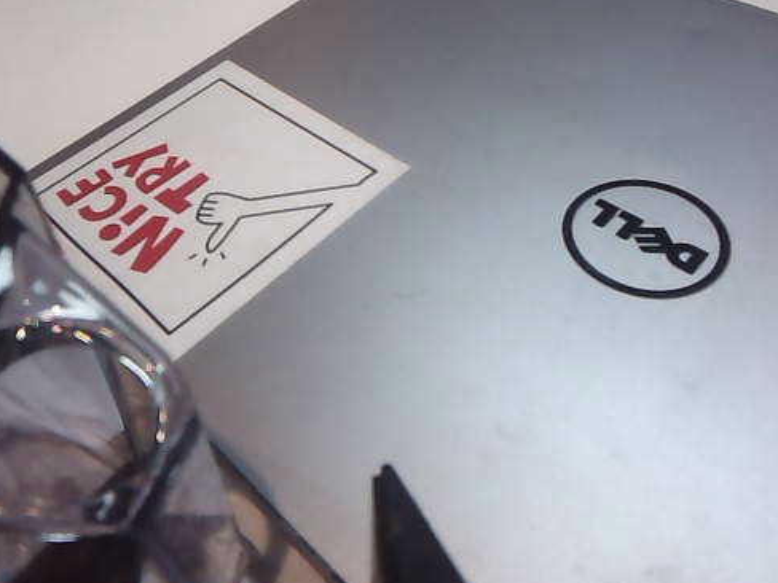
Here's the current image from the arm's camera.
If the robot turned its wrist camera as little as possible so that the silver laptop just slipped out of view, would it turn left or right?
A) left
B) right
=> A) left
Suppose the silver laptop gets bumped leftward in the photo. Does that move it toward the centre?
A) yes
B) no
=> A) yes
